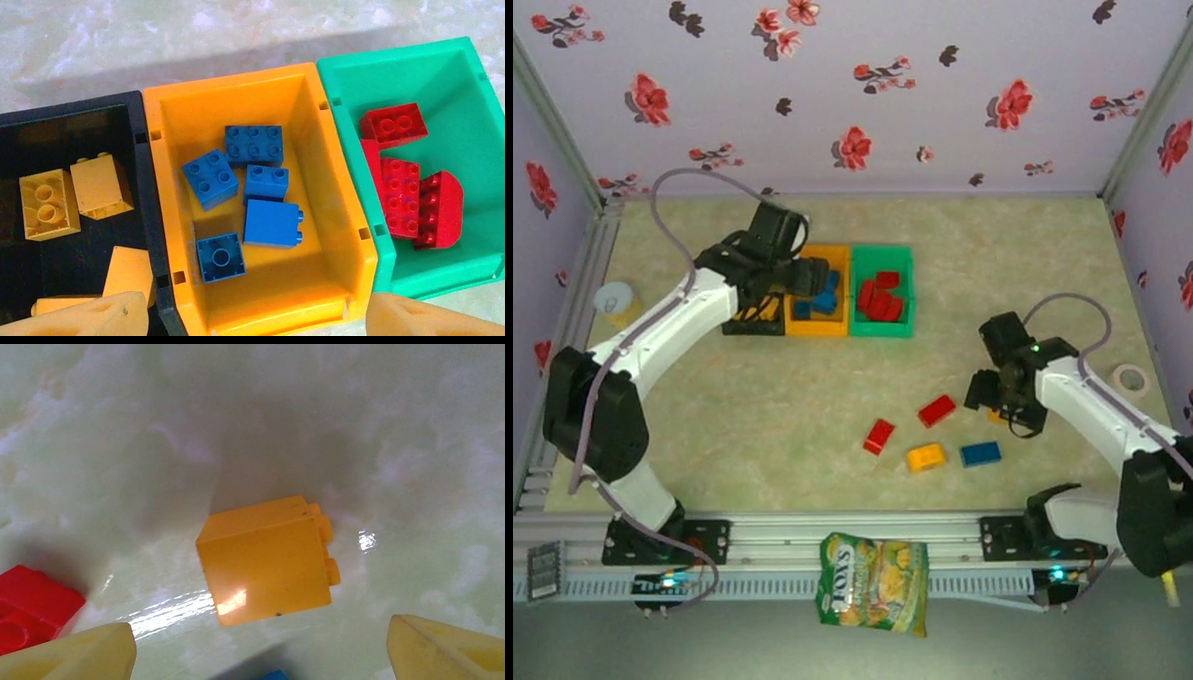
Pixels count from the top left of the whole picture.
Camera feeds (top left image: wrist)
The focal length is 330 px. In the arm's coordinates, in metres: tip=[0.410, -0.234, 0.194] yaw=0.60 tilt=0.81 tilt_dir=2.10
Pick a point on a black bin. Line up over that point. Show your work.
Black bin: at (153, 227)
Where the gripper would land: (240, 286)
Gap right in the picture: about -0.054 m
Gap up in the picture: about 0.032 m
Picture right, in the arm's axes = (cos(yaw), sin(yaw)) = (cos(0.60), sin(0.60)) = (0.825, 0.565)
Picture up, in the arm's axes = (-sin(yaw), cos(yaw)) = (-0.565, 0.825)
Move = gap right * picture right + gap up * picture up = -0.054 * (0.825, 0.565) + 0.032 * (-0.565, 0.825) = (-0.063, -0.004) m
Goal = tip + move = (0.410, -0.234) + (-0.063, -0.004) = (0.347, -0.238) m
Distance to move = sqrt((-0.063)^2 + (-0.004)^2) = 0.063 m
Lined up before the move (within 0.02 m)? 0.063 >= 0.02, so no
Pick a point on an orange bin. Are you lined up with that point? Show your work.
Orange bin: at (336, 186)
Where the gripper would land: (240, 286)
Gap right in the picture: about 0.059 m
Gap up in the picture: about 0.063 m
Picture right, in the arm's axes = (cos(yaw), sin(yaw)) = (cos(0.60), sin(0.60)) = (0.825, 0.565)
Picture up, in the arm's axes = (-sin(yaw), cos(yaw)) = (-0.565, 0.825)
Move = gap right * picture right + gap up * picture up = 0.059 * (0.825, 0.565) + 0.063 * (-0.565, 0.825) = (0.013, 0.085) m
Goal = tip + move = (0.410, -0.234) + (0.013, 0.085) = (0.423, -0.149) m
Distance to move = sqrt(0.013^2 + 0.085^2) = 0.086 m
Lined up (within 0.02 m)? 0.086 >= 0.02, so no
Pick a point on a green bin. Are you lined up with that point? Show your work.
Green bin: at (487, 86)
Where the gripper would land: (240, 286)
Gap right in the picture: about 0.171 m
Gap up in the picture: about 0.140 m
Picture right, in the arm's axes = (cos(yaw), sin(yaw)) = (cos(0.60), sin(0.60)) = (0.825, 0.565)
Picture up, in the arm's axes = (-sin(yaw), cos(yaw)) = (-0.565, 0.825)
Move = gap right * picture right + gap up * picture up = 0.171 * (0.825, 0.565) + 0.140 * (-0.565, 0.825) = (0.062, 0.212) m
Goal = tip + move = (0.410, -0.234) + (0.062, 0.212) = (0.472, -0.022) m
Distance to move = sqrt(0.062^2 + 0.212^2) = 0.221 m
Lined up (within 0.02 m)? 0.221 >= 0.02, so no
